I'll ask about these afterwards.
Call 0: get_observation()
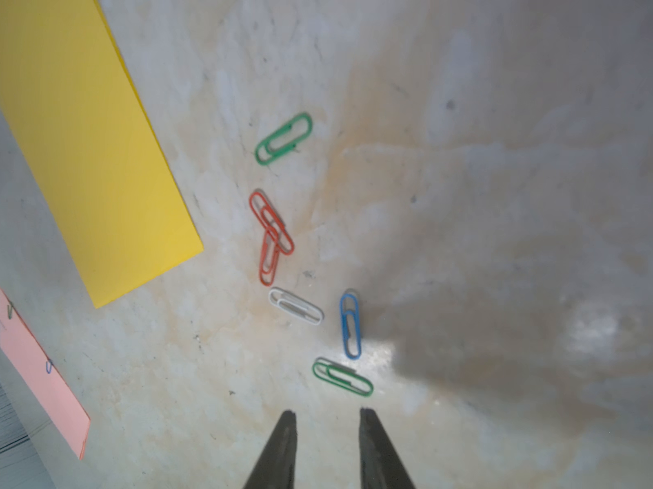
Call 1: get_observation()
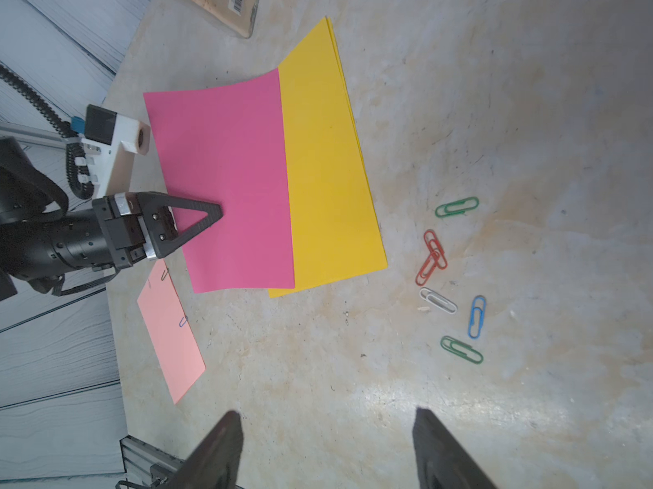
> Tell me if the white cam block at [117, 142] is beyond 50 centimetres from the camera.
no
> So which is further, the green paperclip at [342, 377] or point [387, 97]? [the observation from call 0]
green paperclip at [342, 377]
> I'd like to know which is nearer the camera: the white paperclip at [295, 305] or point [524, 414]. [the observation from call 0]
point [524, 414]
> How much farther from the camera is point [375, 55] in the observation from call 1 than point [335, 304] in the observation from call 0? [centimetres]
11.2
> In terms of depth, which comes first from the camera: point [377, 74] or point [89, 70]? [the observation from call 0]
point [377, 74]
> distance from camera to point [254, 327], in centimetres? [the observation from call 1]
32.8
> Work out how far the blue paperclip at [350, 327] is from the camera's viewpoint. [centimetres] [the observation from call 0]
11.0
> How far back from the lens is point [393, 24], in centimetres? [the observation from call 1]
21.3
